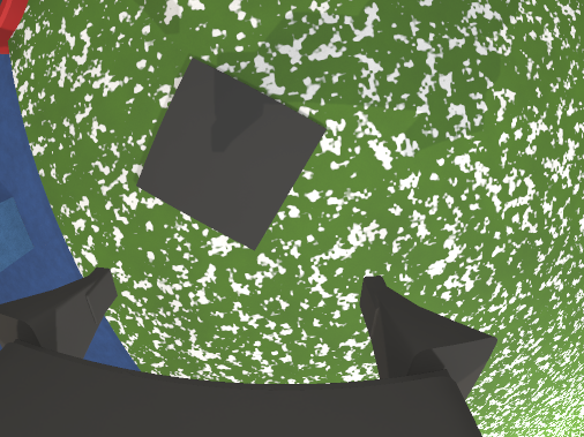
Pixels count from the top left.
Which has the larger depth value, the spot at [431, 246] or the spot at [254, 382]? the spot at [254, 382]
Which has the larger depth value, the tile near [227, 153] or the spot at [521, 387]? the spot at [521, 387]
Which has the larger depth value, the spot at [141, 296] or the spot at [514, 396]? the spot at [514, 396]
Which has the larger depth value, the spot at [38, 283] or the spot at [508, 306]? the spot at [38, 283]
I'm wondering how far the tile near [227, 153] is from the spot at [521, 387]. 41.6 centimeters
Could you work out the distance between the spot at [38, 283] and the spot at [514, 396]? 191.3 centimeters
